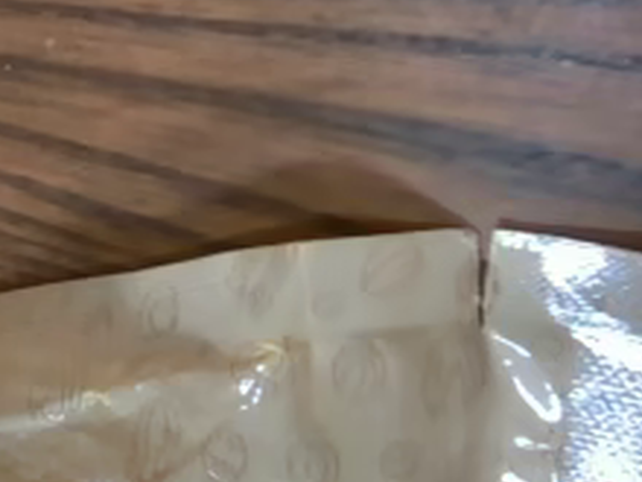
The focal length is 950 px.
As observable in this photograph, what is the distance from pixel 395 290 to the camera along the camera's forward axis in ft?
0.299

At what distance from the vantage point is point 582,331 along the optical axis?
87 mm

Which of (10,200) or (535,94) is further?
(10,200)

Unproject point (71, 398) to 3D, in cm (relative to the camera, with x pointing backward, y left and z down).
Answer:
(-9.6, 2.6, 1.7)

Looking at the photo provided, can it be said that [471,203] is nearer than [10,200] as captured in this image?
Yes

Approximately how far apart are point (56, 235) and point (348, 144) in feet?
0.125

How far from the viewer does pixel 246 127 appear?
95 millimetres

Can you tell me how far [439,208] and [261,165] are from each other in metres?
0.018

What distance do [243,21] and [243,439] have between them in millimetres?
40

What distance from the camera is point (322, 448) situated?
92 mm

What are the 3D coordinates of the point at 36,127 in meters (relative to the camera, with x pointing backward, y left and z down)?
(-0.105, 0.032, -0.013)

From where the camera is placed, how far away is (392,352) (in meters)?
0.091

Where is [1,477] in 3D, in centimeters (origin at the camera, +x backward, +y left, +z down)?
(-9.5, 3.3, 2.5)

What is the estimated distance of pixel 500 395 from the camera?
0.297 feet

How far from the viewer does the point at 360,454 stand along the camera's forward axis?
0.092 metres

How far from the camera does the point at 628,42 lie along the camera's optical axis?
81 millimetres

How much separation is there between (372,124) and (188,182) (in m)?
0.021

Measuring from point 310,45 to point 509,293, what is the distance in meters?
0.028

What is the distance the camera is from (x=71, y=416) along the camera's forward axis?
9.5cm
